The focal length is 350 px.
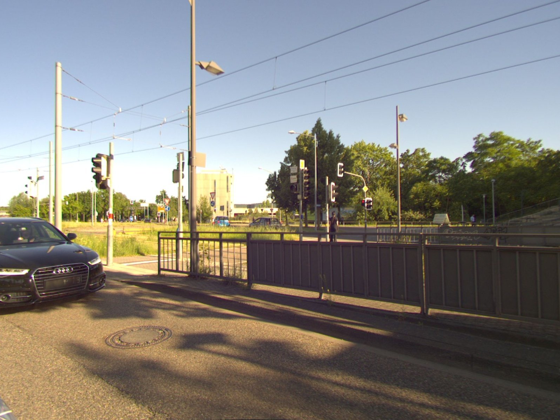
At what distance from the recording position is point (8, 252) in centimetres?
560

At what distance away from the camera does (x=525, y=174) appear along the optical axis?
5923cm

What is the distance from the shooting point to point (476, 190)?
25.3 meters

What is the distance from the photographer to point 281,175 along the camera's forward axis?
48.6 metres

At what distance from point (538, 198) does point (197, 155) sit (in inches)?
2463

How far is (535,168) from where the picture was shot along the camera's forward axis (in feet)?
185

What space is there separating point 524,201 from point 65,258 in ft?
214

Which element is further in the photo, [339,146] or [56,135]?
[339,146]

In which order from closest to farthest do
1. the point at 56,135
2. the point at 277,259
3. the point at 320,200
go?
1. the point at 277,259
2. the point at 56,135
3. the point at 320,200

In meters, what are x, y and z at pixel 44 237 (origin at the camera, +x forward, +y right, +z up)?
(7.21, -5.11, -0.57)

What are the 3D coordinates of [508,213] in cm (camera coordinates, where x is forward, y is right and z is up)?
(5999, 3712, -59)

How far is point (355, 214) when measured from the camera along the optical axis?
66.9 meters

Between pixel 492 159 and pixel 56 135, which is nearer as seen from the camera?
pixel 56 135

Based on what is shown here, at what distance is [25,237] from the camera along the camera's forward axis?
777 cm

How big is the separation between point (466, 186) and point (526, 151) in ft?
170

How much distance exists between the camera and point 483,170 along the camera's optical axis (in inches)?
2566

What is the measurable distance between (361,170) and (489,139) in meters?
22.4

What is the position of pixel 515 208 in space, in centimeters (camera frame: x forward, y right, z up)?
(5731, 3639, 27)

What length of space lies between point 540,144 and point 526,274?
76150 mm

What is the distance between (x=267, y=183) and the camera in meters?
49.1

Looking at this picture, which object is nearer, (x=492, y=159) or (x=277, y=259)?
(x=277, y=259)

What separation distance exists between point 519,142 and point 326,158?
4814 cm

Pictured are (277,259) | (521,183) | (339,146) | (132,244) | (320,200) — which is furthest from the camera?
(521,183)
